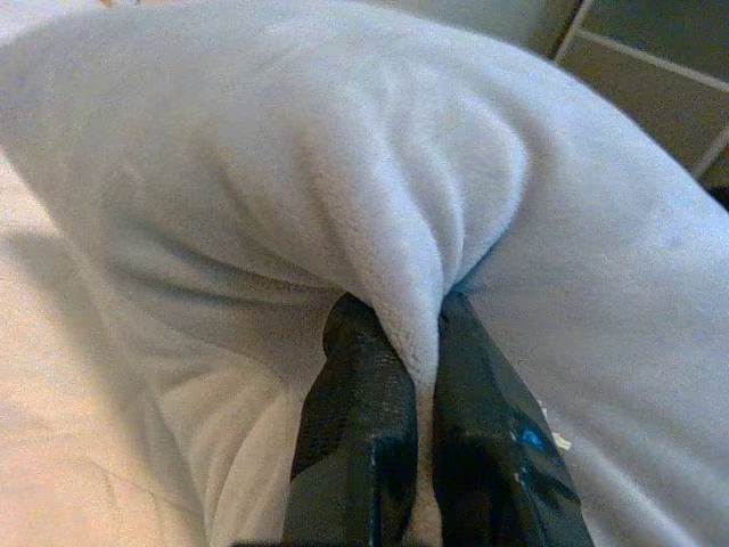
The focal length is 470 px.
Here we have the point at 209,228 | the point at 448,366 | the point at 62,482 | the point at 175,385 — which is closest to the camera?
the point at 448,366

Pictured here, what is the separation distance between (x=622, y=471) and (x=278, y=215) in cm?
7.7

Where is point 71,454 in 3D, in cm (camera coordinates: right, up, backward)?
(-14.1, -8.5, -21.9)

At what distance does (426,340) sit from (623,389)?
47 millimetres

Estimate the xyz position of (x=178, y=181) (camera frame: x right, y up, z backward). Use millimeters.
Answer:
(-40, 19, -97)

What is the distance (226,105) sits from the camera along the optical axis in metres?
0.094

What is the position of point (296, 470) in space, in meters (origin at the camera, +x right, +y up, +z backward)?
(-0.009, -0.026, -0.061)

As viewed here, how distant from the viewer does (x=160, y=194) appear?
102 mm

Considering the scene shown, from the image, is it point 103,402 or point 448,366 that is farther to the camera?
point 103,402

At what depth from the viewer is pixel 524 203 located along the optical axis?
0.303 feet

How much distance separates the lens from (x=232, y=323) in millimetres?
119

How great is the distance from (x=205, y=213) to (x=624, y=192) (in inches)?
3.46

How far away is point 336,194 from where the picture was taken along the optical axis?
75mm

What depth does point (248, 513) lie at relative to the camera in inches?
3.96

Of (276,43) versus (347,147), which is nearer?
(347,147)

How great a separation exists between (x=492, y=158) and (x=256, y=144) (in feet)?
0.146

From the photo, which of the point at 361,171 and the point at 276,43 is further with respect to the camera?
the point at 276,43

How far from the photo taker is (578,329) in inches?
3.75

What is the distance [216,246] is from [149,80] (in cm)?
5.4

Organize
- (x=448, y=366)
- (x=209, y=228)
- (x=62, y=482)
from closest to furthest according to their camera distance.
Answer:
(x=448, y=366) → (x=209, y=228) → (x=62, y=482)

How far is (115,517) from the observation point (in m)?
0.203

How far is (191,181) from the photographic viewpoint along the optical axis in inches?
3.73

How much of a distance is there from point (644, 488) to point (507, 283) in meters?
0.043
